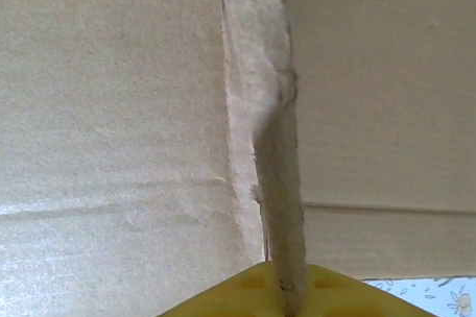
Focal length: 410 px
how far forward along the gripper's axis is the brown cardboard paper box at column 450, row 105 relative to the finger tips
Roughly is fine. 20 cm.
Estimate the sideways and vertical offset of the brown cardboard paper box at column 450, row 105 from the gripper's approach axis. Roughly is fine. 12 cm right / 3 cm down.
